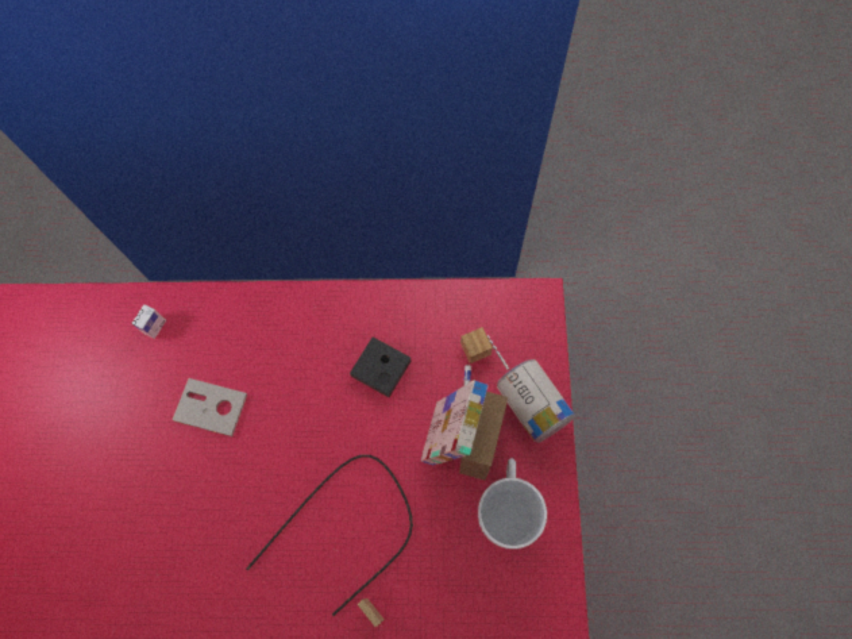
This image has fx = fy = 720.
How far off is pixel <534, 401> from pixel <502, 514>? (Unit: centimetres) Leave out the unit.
18

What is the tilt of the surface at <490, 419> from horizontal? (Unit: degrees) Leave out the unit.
0

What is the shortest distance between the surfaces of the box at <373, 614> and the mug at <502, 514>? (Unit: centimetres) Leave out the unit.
18

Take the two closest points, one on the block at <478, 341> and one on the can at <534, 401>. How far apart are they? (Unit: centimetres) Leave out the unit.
5

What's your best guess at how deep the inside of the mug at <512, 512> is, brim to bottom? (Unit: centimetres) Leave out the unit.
8

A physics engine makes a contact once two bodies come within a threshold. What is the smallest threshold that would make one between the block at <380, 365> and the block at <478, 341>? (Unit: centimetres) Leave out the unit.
9

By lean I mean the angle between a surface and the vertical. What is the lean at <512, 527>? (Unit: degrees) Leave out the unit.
90

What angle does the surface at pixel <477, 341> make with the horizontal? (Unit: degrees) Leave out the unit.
0

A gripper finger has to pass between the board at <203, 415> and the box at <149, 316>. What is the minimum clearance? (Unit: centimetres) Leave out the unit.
10

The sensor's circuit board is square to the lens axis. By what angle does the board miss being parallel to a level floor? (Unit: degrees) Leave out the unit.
20

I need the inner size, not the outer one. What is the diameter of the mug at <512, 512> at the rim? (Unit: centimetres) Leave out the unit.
9

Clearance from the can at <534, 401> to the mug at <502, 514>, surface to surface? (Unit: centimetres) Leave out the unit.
5

